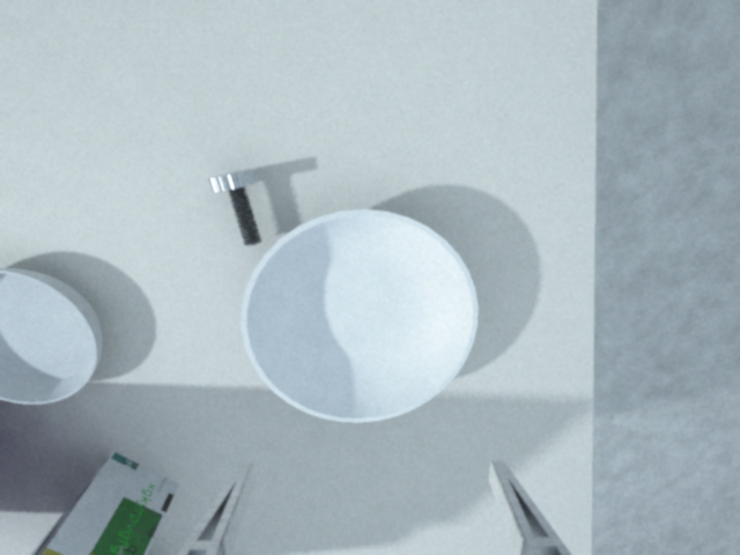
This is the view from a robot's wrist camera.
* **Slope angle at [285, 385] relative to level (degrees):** 64
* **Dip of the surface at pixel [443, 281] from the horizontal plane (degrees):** 43
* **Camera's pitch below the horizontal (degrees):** 69
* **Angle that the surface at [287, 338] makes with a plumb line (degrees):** 55
